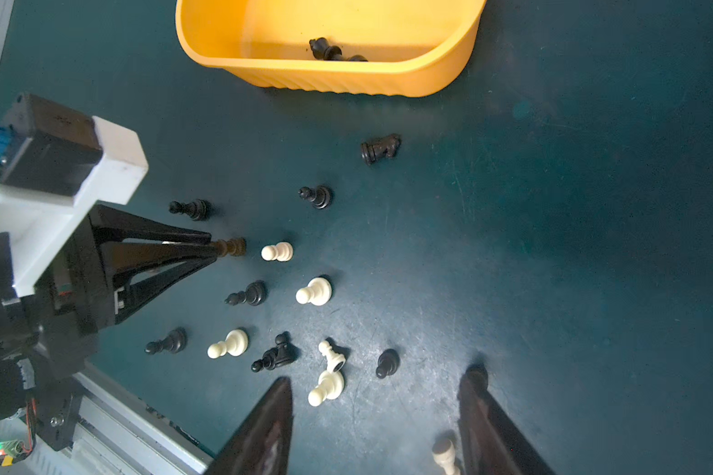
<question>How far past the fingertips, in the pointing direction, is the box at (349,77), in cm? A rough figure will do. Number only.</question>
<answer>17</answer>
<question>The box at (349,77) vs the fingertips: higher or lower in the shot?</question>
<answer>higher</answer>
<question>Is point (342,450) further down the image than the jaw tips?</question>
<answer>yes</answer>
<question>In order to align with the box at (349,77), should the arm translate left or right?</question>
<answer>left</answer>
